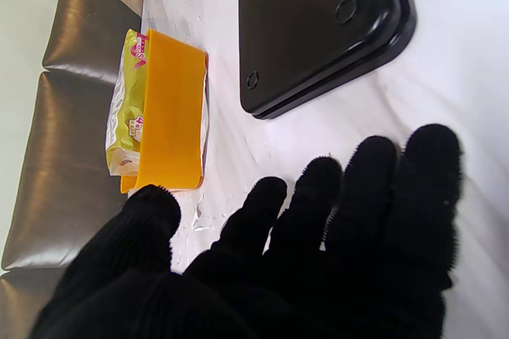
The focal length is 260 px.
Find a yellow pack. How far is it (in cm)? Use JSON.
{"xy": [124, 108], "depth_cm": 25.0}
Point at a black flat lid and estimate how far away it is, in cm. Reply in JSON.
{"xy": [319, 42], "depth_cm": 13.1}
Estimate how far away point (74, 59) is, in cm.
56.4
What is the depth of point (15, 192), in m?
0.470
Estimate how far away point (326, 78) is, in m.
0.139
